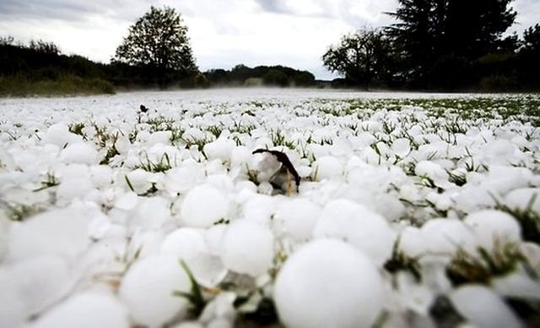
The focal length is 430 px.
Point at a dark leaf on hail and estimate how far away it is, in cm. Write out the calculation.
Pixel: (283, 161)
Endpoints: (257, 149), (299, 177)
Apparent size = √((299 − 257)² + (177 − 149)²) = 50 px
Physical size ≈ 4.0 cm
Depth = focal length × physical size ÷ apparent size = 430 × 4.0 ÷ 50 = 34.4 cm
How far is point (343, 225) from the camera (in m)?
0.302
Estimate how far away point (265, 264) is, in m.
0.298
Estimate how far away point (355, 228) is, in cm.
30.0
